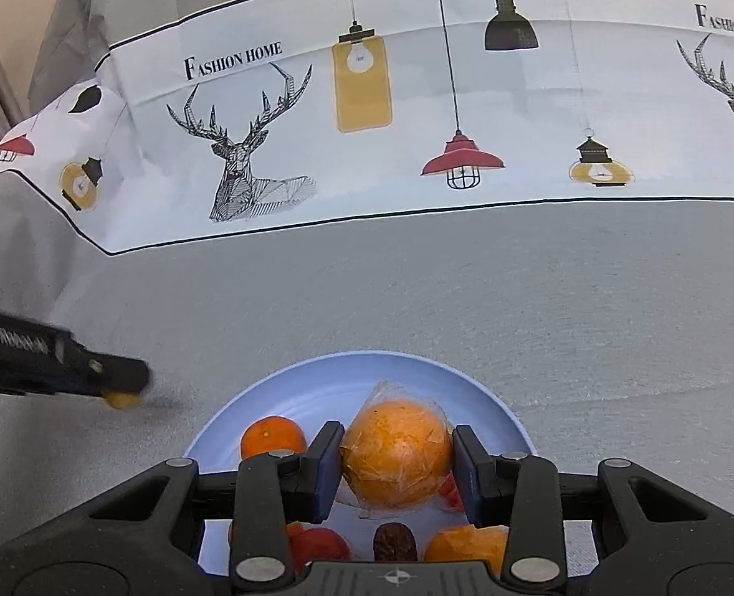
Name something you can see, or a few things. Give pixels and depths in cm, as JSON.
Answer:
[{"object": "blue plate", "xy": [310, 382], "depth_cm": 28.0}, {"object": "red fruit", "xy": [319, 543], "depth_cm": 18.9}, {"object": "plastic-wrapped orange", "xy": [397, 451], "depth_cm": 12.5}, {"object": "grey bedspread", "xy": [653, 313], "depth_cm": 27.8}, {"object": "brown date", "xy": [395, 542], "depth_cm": 19.7}]

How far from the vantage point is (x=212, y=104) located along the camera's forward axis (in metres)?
0.53

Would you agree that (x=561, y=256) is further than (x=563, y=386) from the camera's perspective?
Yes

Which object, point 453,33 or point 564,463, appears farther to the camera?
point 453,33

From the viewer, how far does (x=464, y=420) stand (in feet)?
0.80

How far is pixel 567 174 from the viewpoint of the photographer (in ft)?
1.36

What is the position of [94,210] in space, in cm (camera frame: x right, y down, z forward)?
(-33.4, -11.0, 49.6)

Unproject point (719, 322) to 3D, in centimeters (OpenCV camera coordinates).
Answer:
(24.3, 1.4, 25.7)

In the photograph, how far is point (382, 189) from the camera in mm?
457

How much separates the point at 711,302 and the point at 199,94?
22.94 inches

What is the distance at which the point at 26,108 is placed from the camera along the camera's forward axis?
65.3 centimetres

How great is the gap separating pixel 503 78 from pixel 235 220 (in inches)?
12.59

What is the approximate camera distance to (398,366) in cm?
26.9

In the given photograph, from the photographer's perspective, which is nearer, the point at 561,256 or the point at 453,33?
the point at 561,256

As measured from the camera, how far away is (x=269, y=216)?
0.47 meters

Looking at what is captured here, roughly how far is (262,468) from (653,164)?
47.1 cm

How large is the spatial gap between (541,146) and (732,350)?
280 mm

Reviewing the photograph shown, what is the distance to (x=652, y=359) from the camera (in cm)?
25.4
